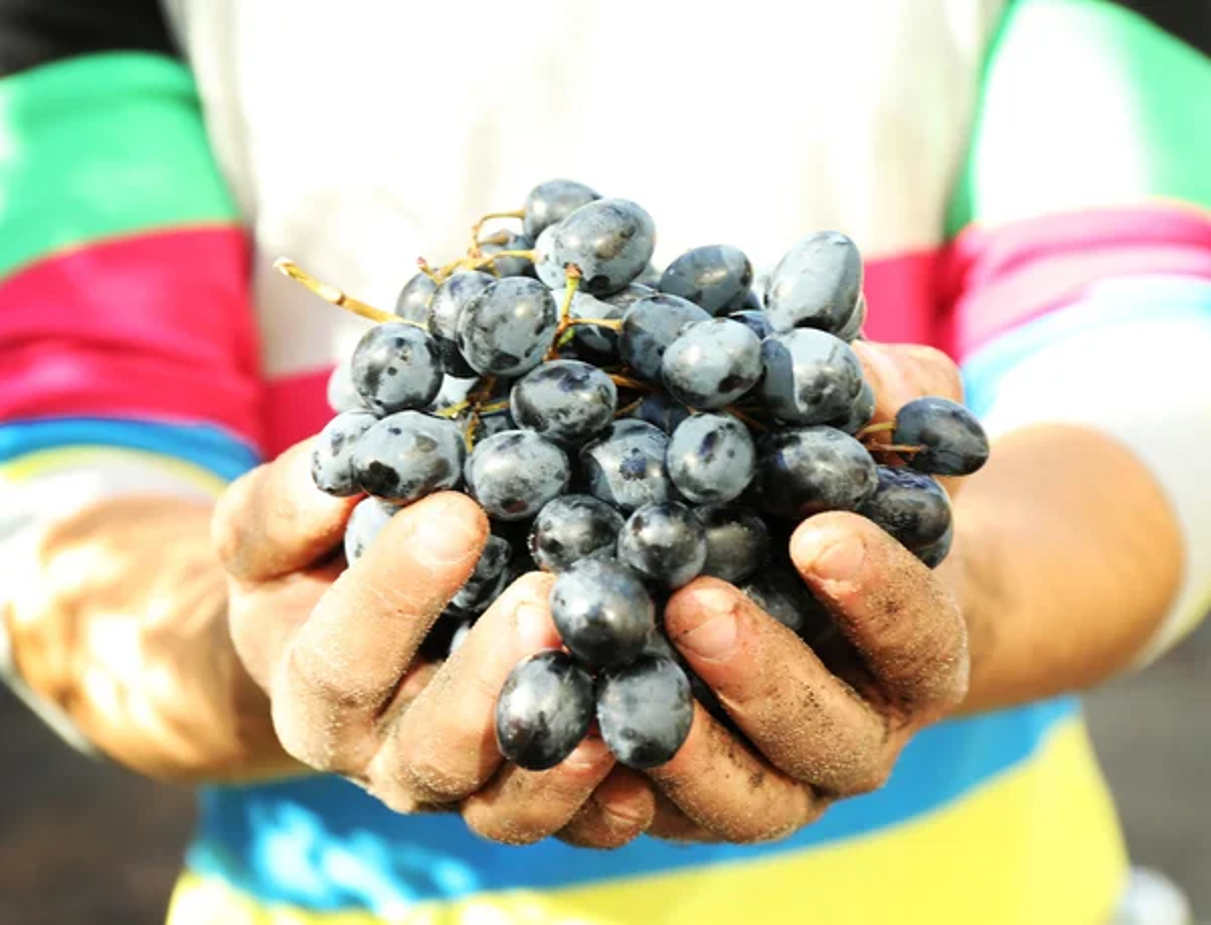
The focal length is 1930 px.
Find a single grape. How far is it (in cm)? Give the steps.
Pixel: (812, 473)
Edge pixels: (755, 475), (874, 471)
Size in the image = sqrt((874 - 755)^2 + (475 - 471)^2) = 119 px
Real size: about 2.8 cm
Depth = focal length * real size / size in the image = 1930 * 2.8 / 119 = 45.4 cm
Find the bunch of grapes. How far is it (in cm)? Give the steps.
Pixel: (630, 447)
Edge pixels: (327, 429), (975, 465)
Size in the image = sqrt((975 - 327)^2 + (465 - 429)^2) = 649 px
Real size: about 15.4 cm
Depth = focal length * real size / size in the image = 1930 * 15.4 / 649 = 45.8 cm
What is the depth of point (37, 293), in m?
0.653
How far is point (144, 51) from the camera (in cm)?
68.0
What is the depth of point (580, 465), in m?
0.463
